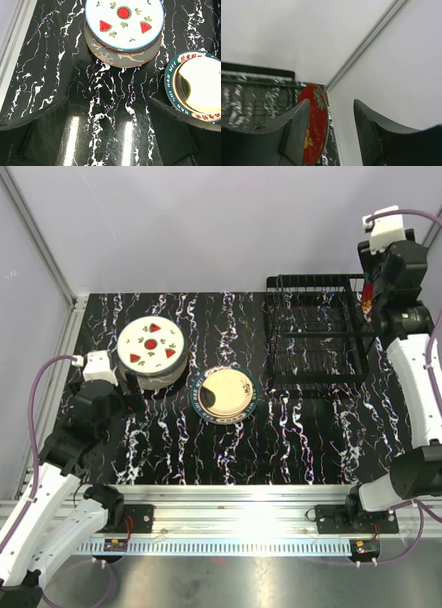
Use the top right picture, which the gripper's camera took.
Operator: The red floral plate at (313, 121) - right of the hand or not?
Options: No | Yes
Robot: No
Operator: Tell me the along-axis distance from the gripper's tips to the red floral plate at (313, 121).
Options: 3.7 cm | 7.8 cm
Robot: 3.7 cm
